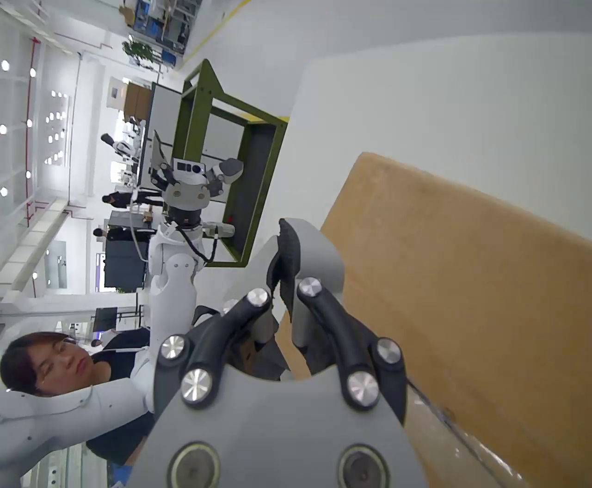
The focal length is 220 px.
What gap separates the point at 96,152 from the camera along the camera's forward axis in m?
4.69

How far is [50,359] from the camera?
50.3 centimetres

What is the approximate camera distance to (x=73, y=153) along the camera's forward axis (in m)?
4.64

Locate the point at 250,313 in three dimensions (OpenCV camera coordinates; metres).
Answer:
(-0.013, 0.027, 0.077)

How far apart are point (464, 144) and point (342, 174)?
19.1 centimetres

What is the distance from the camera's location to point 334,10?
1239mm

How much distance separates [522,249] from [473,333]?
5.0 centimetres

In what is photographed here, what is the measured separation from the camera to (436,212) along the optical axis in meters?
0.13

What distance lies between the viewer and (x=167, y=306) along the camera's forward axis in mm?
411

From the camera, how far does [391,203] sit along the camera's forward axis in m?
0.15

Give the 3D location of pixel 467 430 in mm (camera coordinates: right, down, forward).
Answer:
(101, 109, 107)

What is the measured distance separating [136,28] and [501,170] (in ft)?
20.59

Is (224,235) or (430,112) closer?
(430,112)

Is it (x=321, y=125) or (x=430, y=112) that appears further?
(x=321, y=125)

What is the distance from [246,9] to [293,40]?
139.0 centimetres

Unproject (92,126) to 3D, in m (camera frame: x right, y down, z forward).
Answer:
(-4.319, -2.421, 4.664)

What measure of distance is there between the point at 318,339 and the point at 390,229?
106mm

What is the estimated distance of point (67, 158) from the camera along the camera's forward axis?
4.71 m

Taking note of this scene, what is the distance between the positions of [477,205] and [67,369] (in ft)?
2.82

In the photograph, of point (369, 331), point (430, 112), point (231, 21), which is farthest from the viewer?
point (231, 21)

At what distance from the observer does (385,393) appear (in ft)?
0.19

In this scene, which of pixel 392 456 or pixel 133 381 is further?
pixel 133 381

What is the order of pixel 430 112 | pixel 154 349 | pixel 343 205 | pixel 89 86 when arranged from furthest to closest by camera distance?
pixel 89 86, pixel 154 349, pixel 430 112, pixel 343 205
